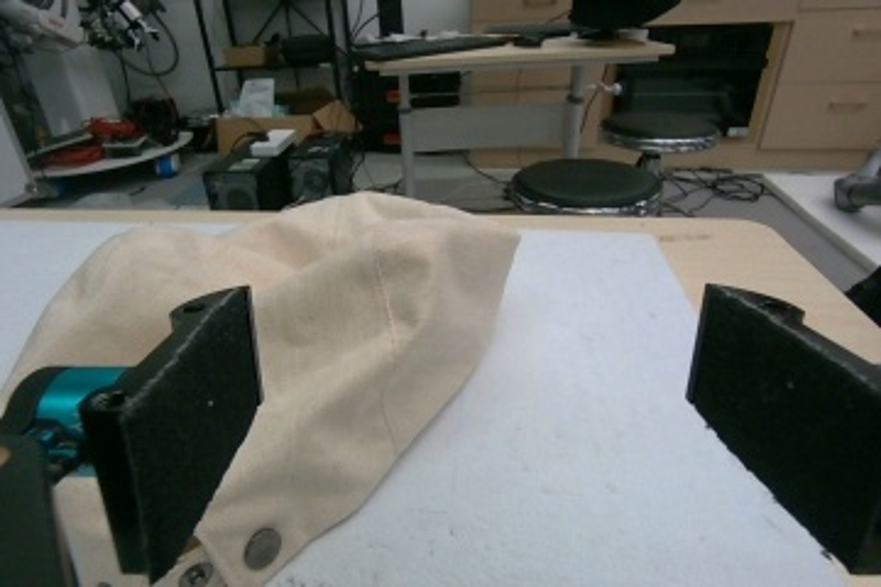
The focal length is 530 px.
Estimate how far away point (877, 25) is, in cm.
206.8
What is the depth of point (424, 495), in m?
0.194
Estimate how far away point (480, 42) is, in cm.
147.0
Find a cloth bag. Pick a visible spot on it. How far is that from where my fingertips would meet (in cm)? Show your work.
Where the fingertips would meet: pixel (460, 324), depth: about 11.2 cm
Cloth bag: pixel (373, 270), depth: about 19.7 cm
Forward = object depth - fingertip depth = 19.7 - 11.2 = 8.5 cm
Right of the fingertips: about -2.6 cm
Down from the fingertips: about -1.5 cm
Total distance = sqrt(forward^2 + right^2 + down^2) = sqrt(8.5^2 + (-2.6)^2 + (-1.5)^2) = 9.0 cm
